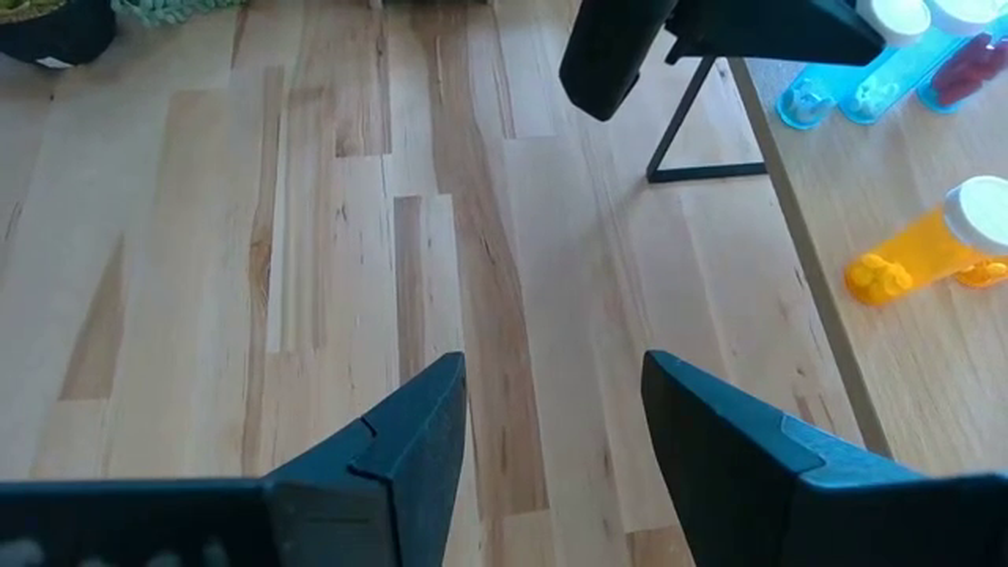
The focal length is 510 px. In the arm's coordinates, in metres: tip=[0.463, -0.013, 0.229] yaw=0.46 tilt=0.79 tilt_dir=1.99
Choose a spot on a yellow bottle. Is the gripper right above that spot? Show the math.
Yellow bottle: at (956, 237)
Where the gripper would land: (514, 466)
Gap right in the image ~ 0.140 m
Gap up in the image ~ 0.057 m
Image right, in the arm's axes = (cos(yaw), sin(yaw)) = (cos(0.46), sin(0.46)) = (0.896, 0.444)
Image up, in the arm's axes = (-sin(yaw), cos(yaw)) = (-0.444, 0.896)
Move = gap right * image right + gap up * image up = 0.140 * (0.896, 0.444) + 0.057 * (-0.444, 0.896) = (0.100, 0.113) m
Target = tip + move = (0.463, -0.013) + (0.100, 0.113) = (0.563, 0.100) m
Length of the move = sqrt(0.100**2 + 0.113**2) = 0.151 m
Lined up (within 0.02 m)? 0.151 >= 0.02, so no
